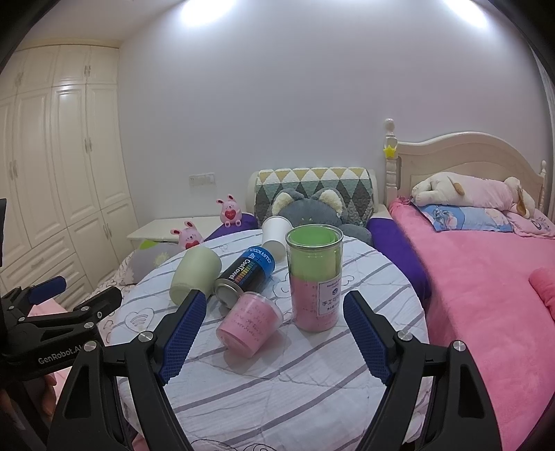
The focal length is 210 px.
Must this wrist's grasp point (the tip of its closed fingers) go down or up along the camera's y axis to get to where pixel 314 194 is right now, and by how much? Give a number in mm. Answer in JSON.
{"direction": "up", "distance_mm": 257}

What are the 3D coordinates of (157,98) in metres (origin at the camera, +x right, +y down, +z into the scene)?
(-0.939, -1.119, 1.260)

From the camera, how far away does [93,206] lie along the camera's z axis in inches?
53.39

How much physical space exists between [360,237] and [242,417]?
2.767ft

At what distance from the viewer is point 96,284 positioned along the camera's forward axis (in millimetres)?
1400

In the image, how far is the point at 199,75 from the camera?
111.7 centimetres

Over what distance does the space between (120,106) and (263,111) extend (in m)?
1.498

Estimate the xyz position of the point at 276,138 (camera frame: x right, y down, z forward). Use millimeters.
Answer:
(11, -611, 1220)

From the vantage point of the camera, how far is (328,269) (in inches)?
8.98

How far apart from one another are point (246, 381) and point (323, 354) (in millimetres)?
98

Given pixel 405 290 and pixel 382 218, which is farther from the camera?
pixel 382 218

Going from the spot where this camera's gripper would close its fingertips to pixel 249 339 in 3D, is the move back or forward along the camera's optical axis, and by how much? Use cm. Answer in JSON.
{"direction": "forward", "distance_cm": 9.3}

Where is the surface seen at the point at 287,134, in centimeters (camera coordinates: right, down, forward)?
(7.8, -62.3, 119.3)

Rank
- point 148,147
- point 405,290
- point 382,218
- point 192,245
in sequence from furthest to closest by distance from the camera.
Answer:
1. point 148,147
2. point 382,218
3. point 192,245
4. point 405,290

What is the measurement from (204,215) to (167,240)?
0.406 metres

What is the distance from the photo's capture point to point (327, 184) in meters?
1.095

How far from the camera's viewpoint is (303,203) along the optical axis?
102.9 cm

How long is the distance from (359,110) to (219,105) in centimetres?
89.5

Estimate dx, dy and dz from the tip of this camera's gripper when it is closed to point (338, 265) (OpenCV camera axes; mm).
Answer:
(71, -5, 104)

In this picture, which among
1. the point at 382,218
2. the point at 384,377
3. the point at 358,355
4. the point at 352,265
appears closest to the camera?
the point at 384,377

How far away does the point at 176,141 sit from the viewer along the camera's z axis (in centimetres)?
139.8

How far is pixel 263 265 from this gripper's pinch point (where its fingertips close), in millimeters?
229

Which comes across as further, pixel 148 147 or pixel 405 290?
pixel 148 147

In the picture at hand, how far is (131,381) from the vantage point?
0.046 meters

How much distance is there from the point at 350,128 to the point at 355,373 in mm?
1230

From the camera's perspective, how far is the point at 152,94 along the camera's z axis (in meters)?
1.253

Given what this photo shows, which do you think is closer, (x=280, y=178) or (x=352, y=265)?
(x=352, y=265)
